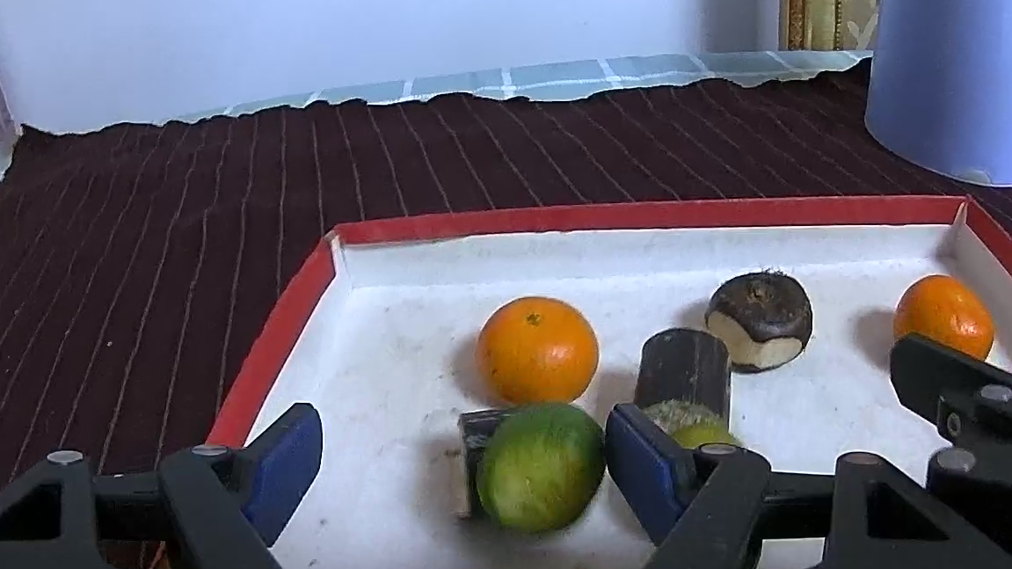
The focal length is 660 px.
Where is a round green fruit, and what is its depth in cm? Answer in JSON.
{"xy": [542, 464], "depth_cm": 14.3}
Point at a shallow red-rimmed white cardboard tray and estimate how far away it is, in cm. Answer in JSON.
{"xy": [371, 333], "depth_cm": 28.2}
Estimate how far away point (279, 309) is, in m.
0.249
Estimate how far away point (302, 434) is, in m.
0.128
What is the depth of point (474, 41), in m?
0.831
